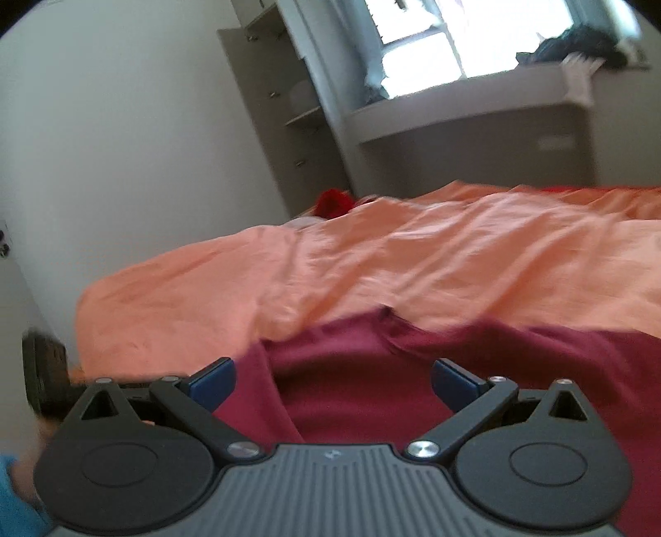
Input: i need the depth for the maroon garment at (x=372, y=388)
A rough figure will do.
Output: 0.25 m
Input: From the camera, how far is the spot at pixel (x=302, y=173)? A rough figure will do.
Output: 2.06 m
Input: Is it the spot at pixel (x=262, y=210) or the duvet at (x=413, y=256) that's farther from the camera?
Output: the spot at pixel (x=262, y=210)
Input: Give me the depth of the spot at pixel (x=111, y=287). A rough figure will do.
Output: 0.68 m
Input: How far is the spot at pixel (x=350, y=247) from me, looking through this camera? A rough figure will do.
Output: 0.59 m
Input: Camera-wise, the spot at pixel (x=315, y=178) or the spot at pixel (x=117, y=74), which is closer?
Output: the spot at pixel (x=117, y=74)
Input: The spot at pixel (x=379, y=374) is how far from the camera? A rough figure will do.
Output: 0.26 m
